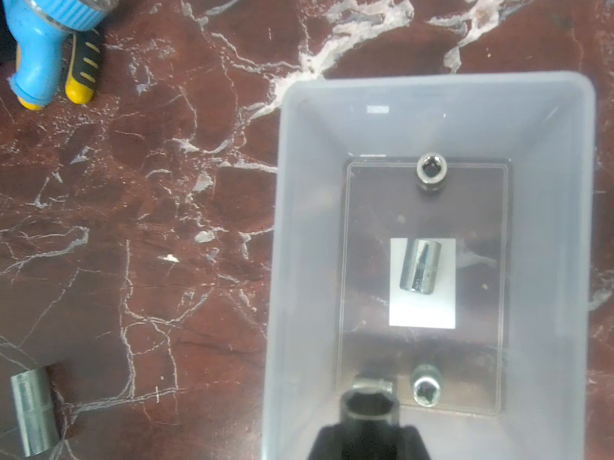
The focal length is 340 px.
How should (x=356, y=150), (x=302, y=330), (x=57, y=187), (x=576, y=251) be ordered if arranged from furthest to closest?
(x=57, y=187)
(x=356, y=150)
(x=302, y=330)
(x=576, y=251)

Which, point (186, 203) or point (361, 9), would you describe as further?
point (186, 203)

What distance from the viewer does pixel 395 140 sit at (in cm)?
16.6

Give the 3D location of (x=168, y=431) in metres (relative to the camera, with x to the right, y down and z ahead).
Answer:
(-0.083, 0.117, 0.226)

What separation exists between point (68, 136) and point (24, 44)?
5.2 centimetres

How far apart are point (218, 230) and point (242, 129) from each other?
60 mm

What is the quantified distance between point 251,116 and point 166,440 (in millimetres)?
194

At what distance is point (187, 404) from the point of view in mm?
223

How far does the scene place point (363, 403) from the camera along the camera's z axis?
0.084 metres

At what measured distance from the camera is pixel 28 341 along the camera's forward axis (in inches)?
10.49

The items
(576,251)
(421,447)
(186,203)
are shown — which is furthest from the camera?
(186,203)

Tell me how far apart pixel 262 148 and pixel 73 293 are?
0.516 ft

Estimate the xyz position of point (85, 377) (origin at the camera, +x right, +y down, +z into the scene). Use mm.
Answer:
(-141, 90, 249)

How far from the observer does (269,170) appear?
21.8 centimetres

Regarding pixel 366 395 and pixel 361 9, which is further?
pixel 361 9

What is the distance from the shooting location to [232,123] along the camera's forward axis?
22.9cm

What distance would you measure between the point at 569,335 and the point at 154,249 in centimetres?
23.0

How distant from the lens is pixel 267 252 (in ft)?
0.703

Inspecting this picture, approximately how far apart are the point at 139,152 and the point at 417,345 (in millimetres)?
209

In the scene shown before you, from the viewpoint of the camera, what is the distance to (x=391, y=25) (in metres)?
0.200

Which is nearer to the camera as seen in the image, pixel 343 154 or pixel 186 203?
pixel 343 154

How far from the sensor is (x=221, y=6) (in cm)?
23.8

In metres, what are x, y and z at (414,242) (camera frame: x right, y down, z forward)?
(0.060, 0.007, 0.183)
